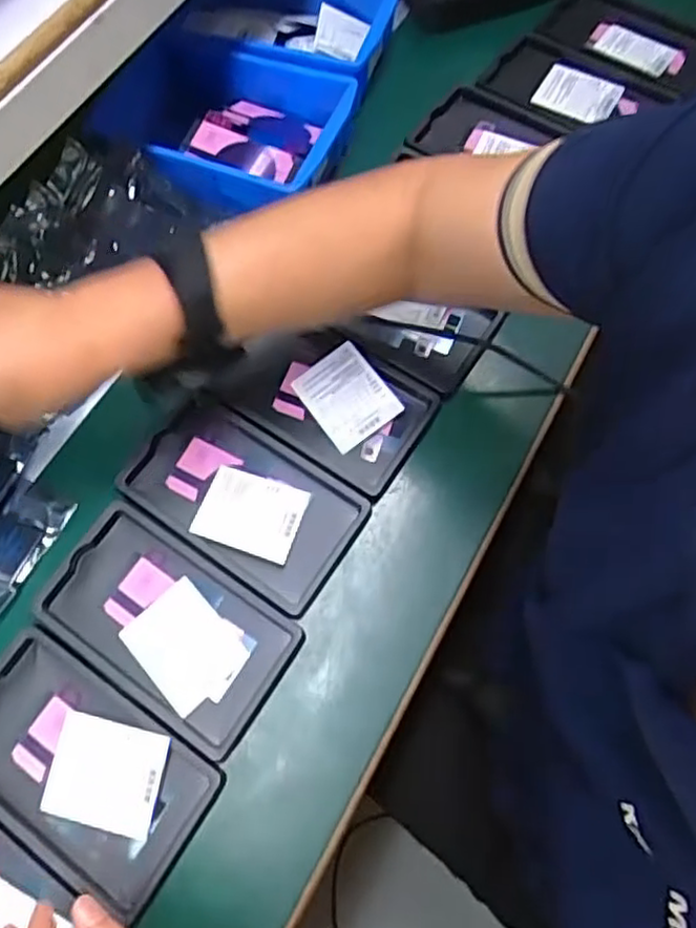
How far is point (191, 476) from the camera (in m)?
0.50
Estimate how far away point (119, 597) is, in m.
0.47
